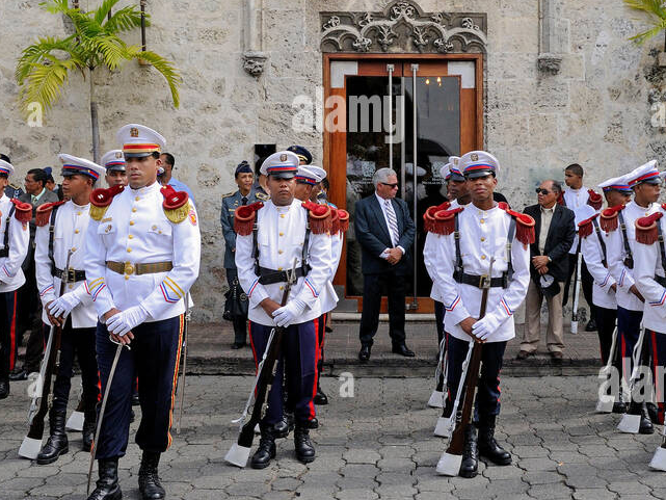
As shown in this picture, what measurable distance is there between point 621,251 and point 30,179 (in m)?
6.26

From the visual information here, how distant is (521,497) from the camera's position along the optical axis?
6.50m

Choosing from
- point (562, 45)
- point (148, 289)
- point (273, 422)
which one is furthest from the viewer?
point (562, 45)

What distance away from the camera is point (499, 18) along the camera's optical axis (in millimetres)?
12900

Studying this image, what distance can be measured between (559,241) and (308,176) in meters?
4.04

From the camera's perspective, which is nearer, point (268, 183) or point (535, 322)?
point (268, 183)

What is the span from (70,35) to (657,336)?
843cm

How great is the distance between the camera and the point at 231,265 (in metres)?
12.0

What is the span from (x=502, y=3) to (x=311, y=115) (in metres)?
2.89

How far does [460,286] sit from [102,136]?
7296mm

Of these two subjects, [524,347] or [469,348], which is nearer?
[469,348]

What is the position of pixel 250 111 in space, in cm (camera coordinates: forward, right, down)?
(1304, -107, -180)

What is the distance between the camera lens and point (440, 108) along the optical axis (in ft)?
42.8

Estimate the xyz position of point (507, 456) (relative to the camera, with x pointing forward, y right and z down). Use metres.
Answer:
(7.27, 1.24, 1.45)

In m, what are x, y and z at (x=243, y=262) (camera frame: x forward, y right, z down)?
(7.56, -0.66, 0.09)

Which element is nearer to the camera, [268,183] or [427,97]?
[268,183]

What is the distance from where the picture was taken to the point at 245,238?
7612 millimetres

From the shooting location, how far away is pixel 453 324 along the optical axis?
285 inches

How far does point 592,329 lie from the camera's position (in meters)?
12.5

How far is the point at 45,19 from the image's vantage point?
13.0 meters

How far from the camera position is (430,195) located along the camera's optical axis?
512 inches

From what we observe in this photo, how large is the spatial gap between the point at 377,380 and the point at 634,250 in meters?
3.70

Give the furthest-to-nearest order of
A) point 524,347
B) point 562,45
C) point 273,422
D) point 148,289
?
1. point 562,45
2. point 524,347
3. point 273,422
4. point 148,289
